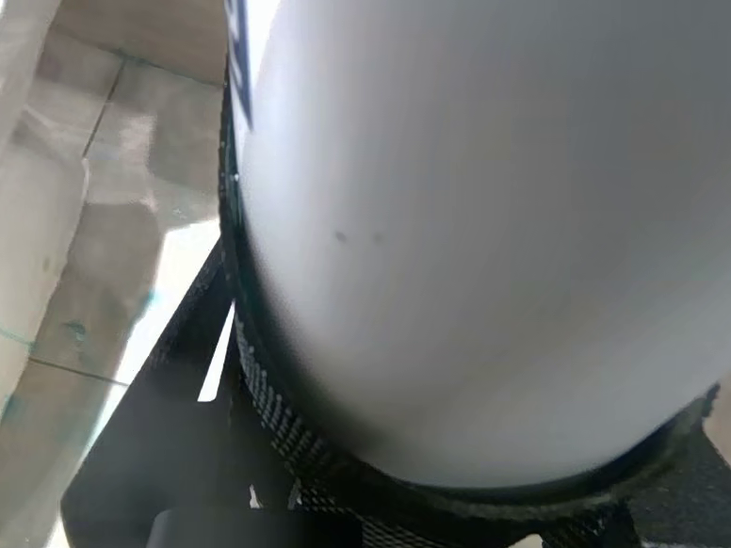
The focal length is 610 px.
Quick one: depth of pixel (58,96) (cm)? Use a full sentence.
Along the camera's viewing axis, pixel (58,96) is 70.6 cm out.
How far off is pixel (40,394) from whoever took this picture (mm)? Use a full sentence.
Looking through the camera, pixel (40,394) is about 589 mm away.
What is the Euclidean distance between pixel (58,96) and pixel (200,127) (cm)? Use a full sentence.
The 3D distance between pixel (58,96) and pixel (200,127) comes to 17.0 cm.
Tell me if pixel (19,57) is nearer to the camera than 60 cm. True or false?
True
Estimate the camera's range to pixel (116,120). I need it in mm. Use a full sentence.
Relative to the camera, pixel (116,120) sits at a depth of 723 mm.
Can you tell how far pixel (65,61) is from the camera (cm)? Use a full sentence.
Pixel (65,61) sits 72.2 cm from the camera.
